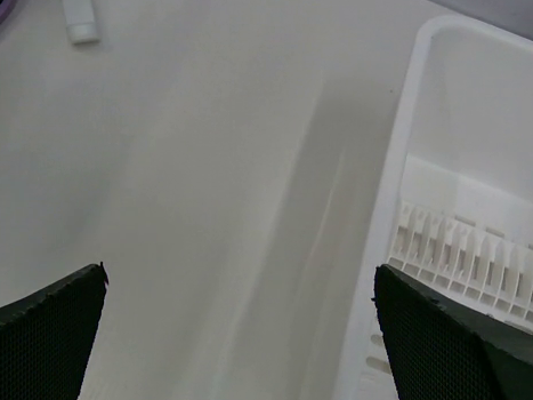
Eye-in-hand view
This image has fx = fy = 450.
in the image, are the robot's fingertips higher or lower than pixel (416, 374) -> higher
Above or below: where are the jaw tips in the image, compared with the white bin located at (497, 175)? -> below
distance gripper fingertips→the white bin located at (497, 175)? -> 38.5 centimeters
